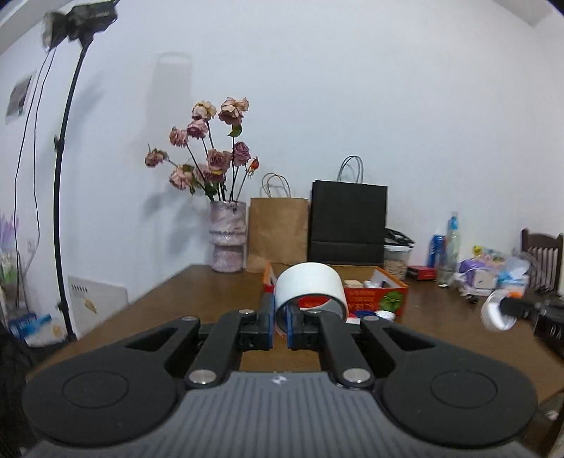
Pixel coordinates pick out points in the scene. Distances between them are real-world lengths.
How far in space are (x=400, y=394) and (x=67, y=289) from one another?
1561 mm

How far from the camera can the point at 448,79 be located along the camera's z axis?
2.817 ft

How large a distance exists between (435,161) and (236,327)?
109.4 centimetres

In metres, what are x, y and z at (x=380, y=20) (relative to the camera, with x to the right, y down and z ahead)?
(0.456, -0.988, 0.843)

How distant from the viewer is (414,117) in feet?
2.935

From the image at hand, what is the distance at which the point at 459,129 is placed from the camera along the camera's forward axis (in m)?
0.884

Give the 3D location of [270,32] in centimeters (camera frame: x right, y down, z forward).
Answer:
(-4.5, -86.5, 87.9)

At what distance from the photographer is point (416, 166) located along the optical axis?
36.13 inches

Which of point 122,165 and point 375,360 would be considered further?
point 122,165

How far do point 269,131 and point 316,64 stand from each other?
354 mm

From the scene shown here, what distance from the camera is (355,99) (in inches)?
35.49

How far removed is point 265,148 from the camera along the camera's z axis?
94.0 cm

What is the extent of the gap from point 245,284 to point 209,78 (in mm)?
825

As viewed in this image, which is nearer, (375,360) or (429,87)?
(375,360)

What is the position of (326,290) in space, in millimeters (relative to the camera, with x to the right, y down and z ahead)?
(25, 30, 137)

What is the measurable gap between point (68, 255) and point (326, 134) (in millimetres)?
1356

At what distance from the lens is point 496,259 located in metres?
0.853

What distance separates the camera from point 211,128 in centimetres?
94.0

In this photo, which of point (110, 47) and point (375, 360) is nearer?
point (375, 360)

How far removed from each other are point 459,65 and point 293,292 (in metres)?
1.387

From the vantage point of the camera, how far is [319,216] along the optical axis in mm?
852
